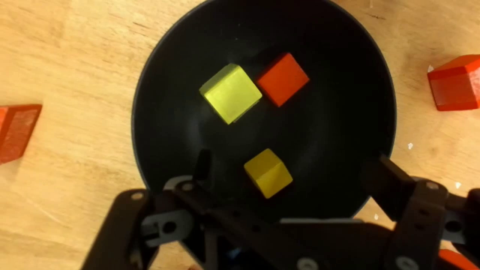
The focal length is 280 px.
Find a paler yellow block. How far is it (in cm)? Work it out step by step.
Position in the image: (232, 95)
Endpoints: (213, 108), (249, 77)
Apparent span = √((249 − 213)² + (108 − 77)²) = 48 px
Real span ≈ 3.4 cm
Distance = focal length × real span ÷ apparent span = 280 × 3.4 ÷ 48 = 19.8 cm
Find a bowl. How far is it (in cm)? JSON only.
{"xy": [337, 116], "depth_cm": 22.7}
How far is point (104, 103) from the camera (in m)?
0.22
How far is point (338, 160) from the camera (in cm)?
22.4
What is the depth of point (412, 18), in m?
0.24
